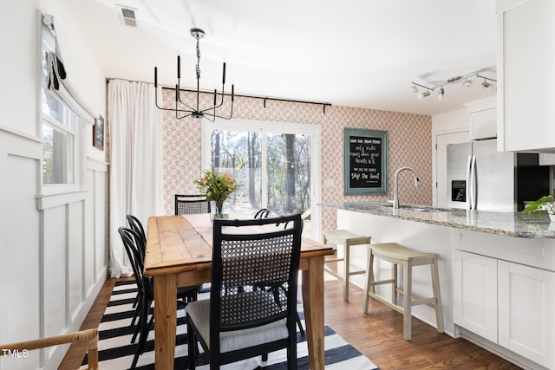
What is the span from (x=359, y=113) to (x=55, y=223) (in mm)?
4653

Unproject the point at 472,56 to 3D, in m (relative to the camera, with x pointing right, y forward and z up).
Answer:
(1.96, 3.12, 1.29)

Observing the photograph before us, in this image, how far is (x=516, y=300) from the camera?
6.02ft

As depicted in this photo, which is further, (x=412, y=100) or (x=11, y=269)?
(x=412, y=100)

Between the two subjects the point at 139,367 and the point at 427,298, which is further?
the point at 427,298

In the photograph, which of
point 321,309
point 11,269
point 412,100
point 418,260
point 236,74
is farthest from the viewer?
point 412,100

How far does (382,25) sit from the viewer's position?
2.50 m

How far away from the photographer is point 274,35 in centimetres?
266

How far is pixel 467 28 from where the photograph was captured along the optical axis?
99.6 inches

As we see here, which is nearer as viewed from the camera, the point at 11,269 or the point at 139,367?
the point at 11,269

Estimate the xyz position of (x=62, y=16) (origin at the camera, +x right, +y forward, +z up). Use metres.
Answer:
(-1.51, 2.17, 1.19)

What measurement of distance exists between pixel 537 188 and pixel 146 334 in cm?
491

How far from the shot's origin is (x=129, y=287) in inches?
135

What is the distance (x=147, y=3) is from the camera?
2215mm

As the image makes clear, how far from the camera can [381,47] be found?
2914 mm

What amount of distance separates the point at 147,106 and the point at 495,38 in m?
3.81

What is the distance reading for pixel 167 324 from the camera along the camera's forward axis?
1363 millimetres

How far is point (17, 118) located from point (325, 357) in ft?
7.12

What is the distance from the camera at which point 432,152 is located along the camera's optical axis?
5902 mm

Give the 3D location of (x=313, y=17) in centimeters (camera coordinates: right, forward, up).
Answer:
(28, 238, 129)

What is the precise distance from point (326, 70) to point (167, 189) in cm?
254

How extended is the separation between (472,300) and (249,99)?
369cm

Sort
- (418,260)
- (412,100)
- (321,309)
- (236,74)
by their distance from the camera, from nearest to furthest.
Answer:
(321,309)
(418,260)
(236,74)
(412,100)
